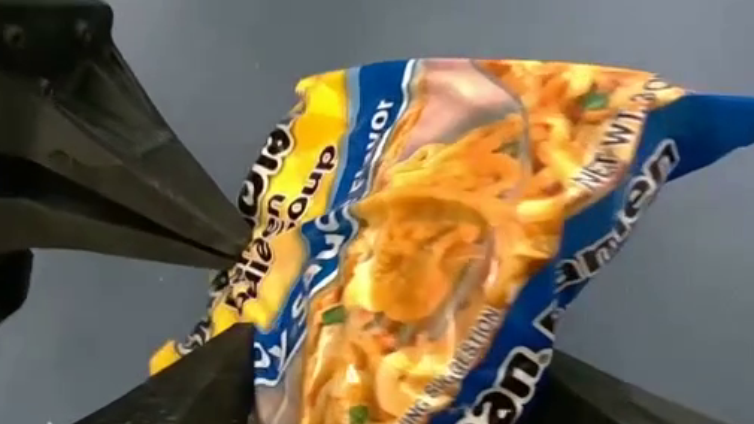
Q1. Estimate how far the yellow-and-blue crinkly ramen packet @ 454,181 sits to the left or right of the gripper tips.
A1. Should be 1.3 cm to the right.

